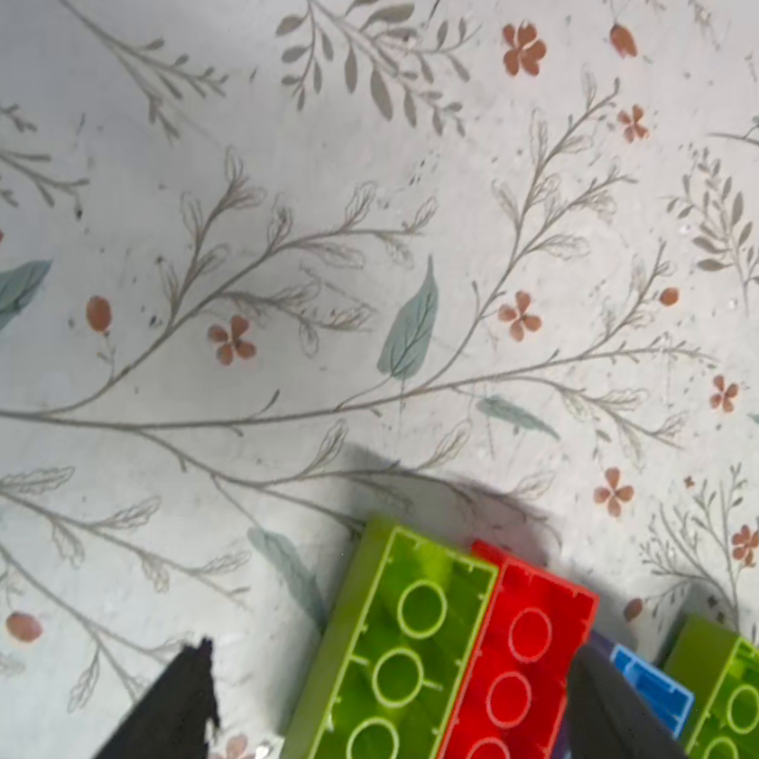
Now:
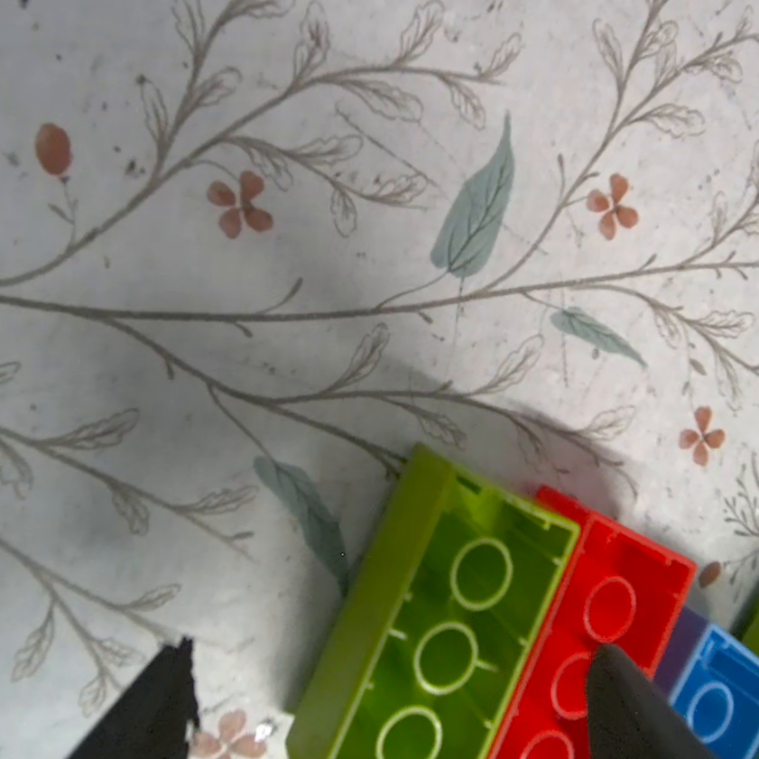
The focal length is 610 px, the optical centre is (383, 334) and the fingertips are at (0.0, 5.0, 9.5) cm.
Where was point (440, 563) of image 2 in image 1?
[389, 602]
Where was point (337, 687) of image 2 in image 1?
[314, 705]
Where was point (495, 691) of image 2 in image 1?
[439, 704]
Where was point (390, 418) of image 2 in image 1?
[352, 492]
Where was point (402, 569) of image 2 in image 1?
[359, 607]
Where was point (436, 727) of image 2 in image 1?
[393, 735]
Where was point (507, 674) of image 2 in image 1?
[448, 690]
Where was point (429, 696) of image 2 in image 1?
[386, 709]
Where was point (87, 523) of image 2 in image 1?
[123, 586]
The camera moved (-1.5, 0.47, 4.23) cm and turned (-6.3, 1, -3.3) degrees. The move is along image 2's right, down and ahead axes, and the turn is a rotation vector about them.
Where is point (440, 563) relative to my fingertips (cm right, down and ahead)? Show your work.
In image 1: (389, 602)
Lens distortion: small
With the camera's turn undone = (389, 602) rotated by (6.3, -1, 3.3) degrees = (365, 525)
Disparity in x = 365 - 440 = -75 px
Pixels from centre = 365 - 383 = -18 px
Depth = (focal length * move right - pixels from centre * move ahead) / disparity = (610 * (-1.5) - (-18) * 4.23) / (-75) = (-915 - (-76.14)) / (-75) = -838.86 / (-75) = 11.2 cm
Right of the camera ~ 1.1 cm
Down from the camera ~ 3.9 cm
From the fingertips = (right, down, depth) - fingertips = (1.1, 3.9, 11.2) - (0.0, 5.0, 9.5) = (1.1, -1.1, 1.7) cm
Would the fingertips close on that exact spot? no
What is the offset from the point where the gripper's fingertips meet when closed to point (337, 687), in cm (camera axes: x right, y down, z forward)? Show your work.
In image 1: (314, 705)
Lens distortion: small, but non-square pixels can throw off triangulation
Depth by eye ~ 11.5 cm
Right of the camera ~ -0.9 cm
Down from the camera ~ 6.2 cm
From the fingertips = (right, down, depth) - fingertips = (-0.9, 6.2, 11.5) - (0.0, 5.0, 9.5) = (-0.9, 1.2, 2.0) cm
Would the fingertips close on that exact spot? no
